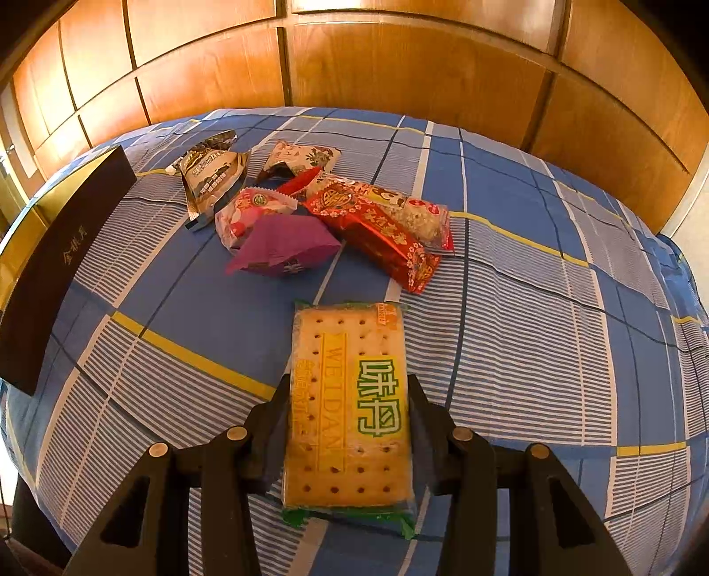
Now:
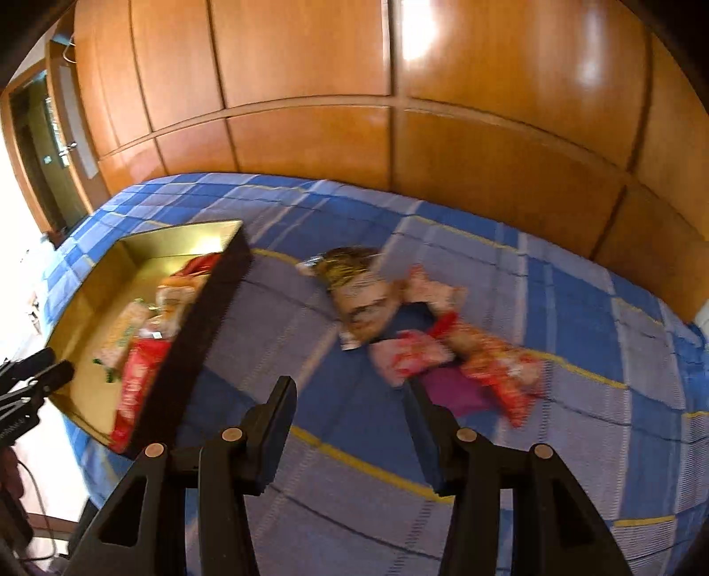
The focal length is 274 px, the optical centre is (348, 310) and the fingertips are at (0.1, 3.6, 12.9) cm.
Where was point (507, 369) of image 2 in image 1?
[380, 208]
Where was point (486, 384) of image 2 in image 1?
[345, 224]
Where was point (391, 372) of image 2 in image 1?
[227, 235]
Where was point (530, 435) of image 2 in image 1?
[440, 304]
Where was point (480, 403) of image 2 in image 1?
[333, 242]
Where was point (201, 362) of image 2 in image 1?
[72, 278]
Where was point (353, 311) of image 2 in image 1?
[198, 186]
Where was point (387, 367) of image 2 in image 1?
[225, 230]
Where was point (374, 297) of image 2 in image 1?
[217, 166]
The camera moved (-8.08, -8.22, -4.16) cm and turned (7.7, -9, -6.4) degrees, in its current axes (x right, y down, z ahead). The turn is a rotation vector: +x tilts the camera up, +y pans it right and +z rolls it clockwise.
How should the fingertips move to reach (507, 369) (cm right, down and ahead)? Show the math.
Match in image 1: (380, 208)
Lens distortion: too large to triangulate
Depth by eye ≈ 19.5 cm
Right of the camera ≈ 13.1 cm
Down from the camera ≈ 4.9 cm
From the fingertips = (right, down, depth) − fingertips = (13.1, 4.9, 19.5) − (0.1, 3.6, 12.9) = (13.0, 1.3, 6.6) cm
Between the fingers? no
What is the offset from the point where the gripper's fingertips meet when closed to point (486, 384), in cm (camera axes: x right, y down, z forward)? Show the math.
Match in image 1: (345, 224)
Lens distortion: too large to triangulate
Depth by eye ≈ 18.5 cm
Right of the camera ≈ 10.5 cm
Down from the camera ≈ 5.7 cm
From the fingertips = (right, down, depth) − fingertips = (10.5, 5.7, 18.5) − (0.1, 3.6, 12.9) = (10.4, 2.1, 5.6) cm
Between the fingers? no
